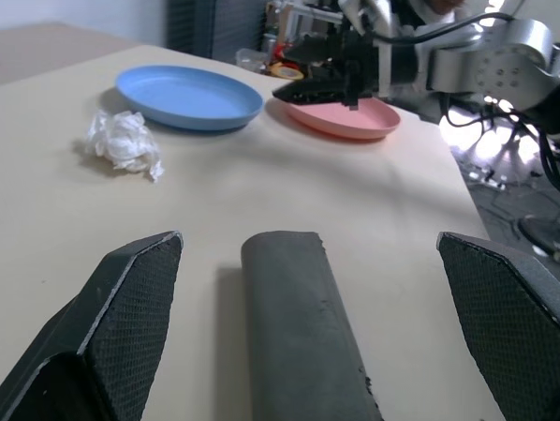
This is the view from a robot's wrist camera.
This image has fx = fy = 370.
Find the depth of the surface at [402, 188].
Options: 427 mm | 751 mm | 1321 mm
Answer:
427 mm
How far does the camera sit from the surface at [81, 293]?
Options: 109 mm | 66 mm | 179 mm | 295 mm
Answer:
66 mm
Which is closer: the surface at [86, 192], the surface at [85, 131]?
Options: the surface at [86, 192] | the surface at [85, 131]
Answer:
the surface at [86, 192]
